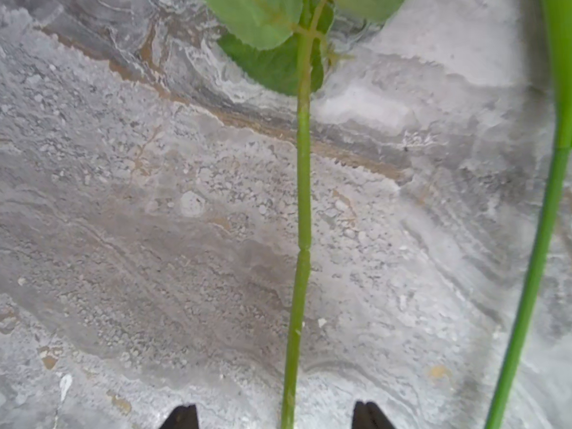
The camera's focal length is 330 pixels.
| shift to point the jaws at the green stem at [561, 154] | Right by 10.5cm / up by 5.7cm. |
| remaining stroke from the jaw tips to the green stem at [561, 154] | 5.6cm. |
